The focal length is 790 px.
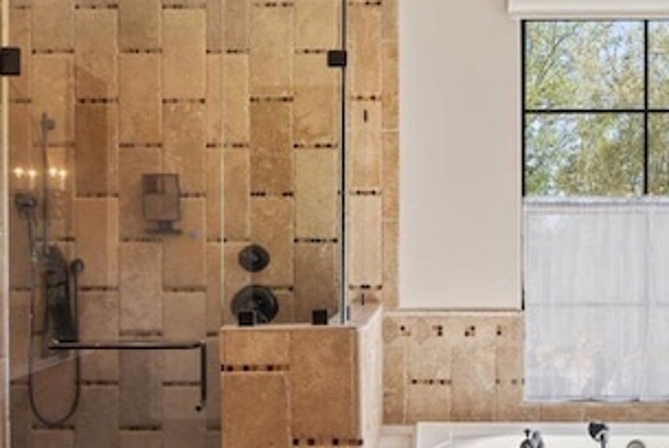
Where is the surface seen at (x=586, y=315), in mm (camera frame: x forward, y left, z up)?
(3109, -1034, -373)

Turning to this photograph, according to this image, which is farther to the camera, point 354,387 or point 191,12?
point 191,12

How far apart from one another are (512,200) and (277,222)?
1.03 m

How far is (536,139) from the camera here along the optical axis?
3209 mm

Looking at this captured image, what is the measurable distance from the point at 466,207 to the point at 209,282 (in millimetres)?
1107

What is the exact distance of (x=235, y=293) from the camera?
2662 mm

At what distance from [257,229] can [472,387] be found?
114 centimetres

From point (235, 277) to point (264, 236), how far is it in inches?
6.6

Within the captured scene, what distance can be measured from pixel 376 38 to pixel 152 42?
91cm

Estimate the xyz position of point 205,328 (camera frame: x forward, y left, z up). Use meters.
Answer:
(2.69, 0.43, -0.35)

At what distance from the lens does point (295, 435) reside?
90.1 inches

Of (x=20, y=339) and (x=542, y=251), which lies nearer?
(x=20, y=339)

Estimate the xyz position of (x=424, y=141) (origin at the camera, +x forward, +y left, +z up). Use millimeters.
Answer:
(3203, -373, 333)

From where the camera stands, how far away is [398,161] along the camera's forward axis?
3.21 meters

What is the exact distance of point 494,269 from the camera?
315 cm

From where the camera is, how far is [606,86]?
3.18 metres

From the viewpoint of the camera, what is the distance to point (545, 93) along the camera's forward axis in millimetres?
3217

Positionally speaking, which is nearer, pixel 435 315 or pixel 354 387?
pixel 354 387

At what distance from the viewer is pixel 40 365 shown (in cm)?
268

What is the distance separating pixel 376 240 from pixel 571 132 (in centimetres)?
92

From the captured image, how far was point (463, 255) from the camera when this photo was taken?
317 cm
